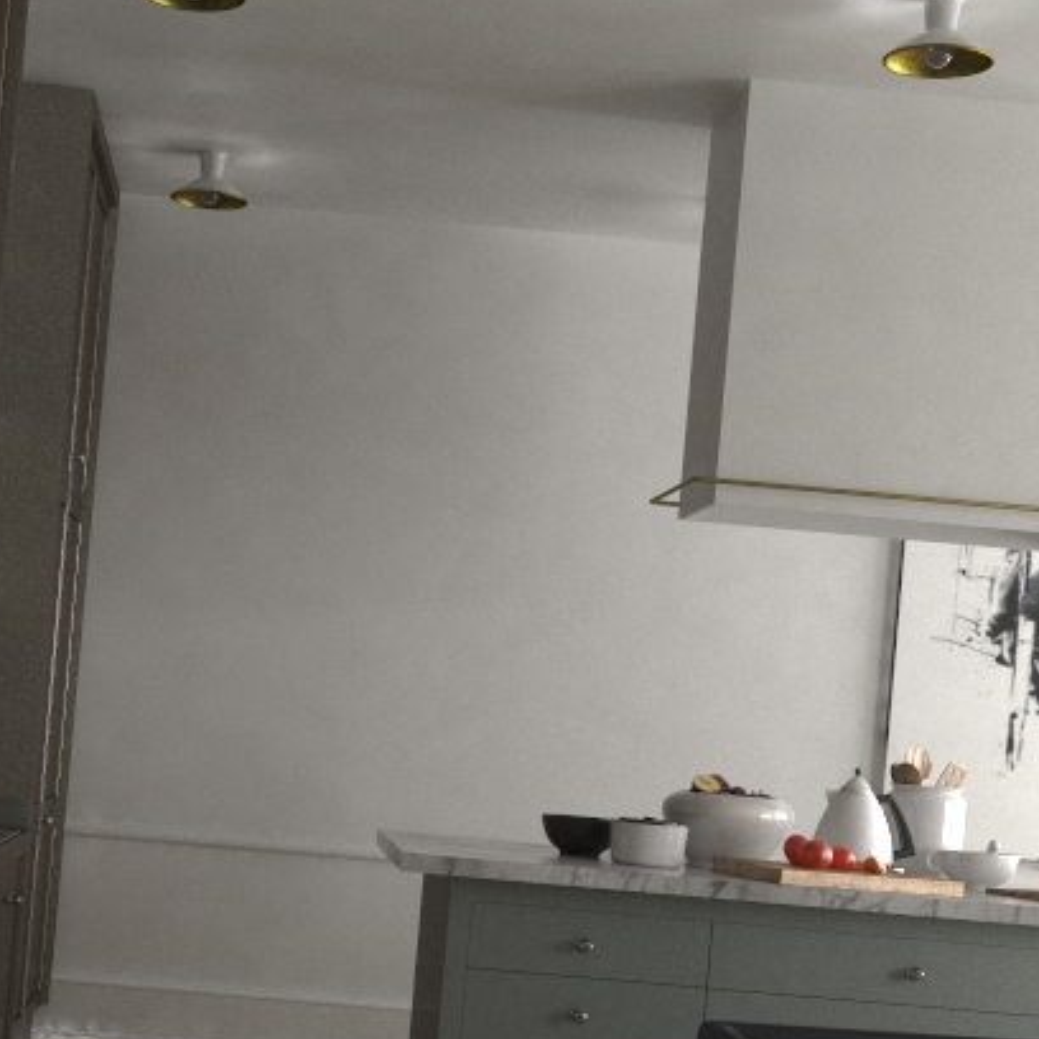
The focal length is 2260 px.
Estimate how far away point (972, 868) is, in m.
4.76
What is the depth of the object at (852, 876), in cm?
452.5
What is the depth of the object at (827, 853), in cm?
451.0
